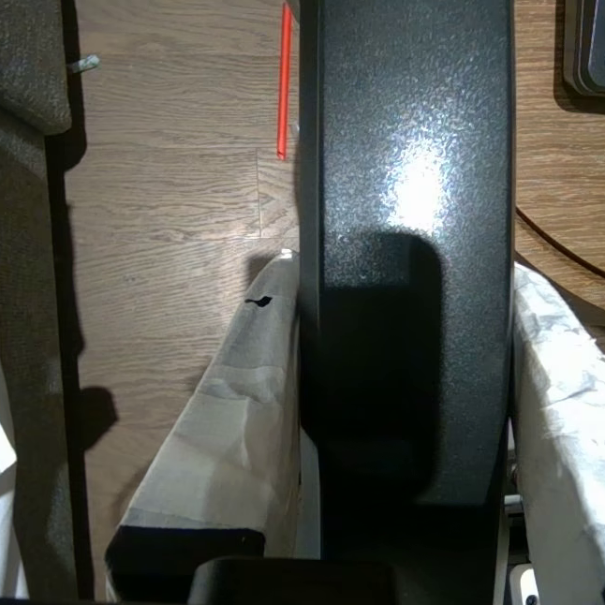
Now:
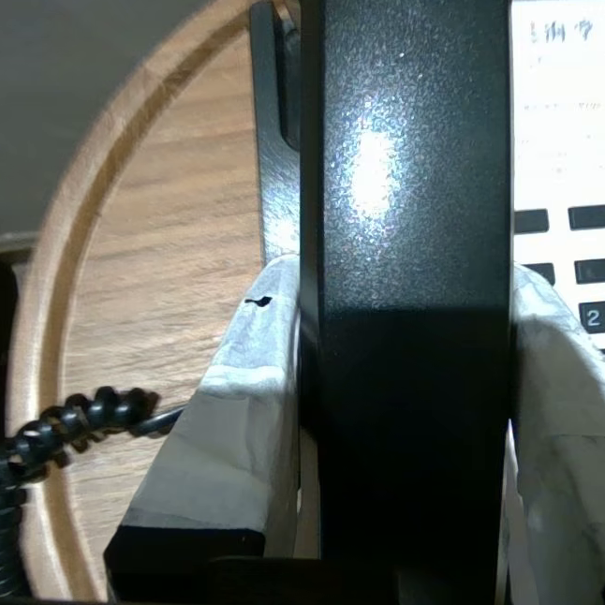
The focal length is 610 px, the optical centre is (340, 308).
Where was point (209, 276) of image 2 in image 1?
out of view
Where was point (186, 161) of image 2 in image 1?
out of view
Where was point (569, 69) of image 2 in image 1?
out of view
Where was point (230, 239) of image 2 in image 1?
out of view
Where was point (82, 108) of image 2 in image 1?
out of view
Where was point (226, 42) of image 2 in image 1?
out of view
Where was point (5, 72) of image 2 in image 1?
out of view
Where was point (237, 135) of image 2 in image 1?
out of view
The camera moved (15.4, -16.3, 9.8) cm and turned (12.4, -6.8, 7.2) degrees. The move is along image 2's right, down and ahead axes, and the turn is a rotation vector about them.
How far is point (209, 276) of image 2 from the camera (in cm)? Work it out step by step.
Match in image 1: out of view, so can't triangulate
Depth by eye ≈ 24.6 cm
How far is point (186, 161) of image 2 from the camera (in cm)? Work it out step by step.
Match in image 1: out of view, so can't triangulate
Depth by eye ≈ 26.3 cm
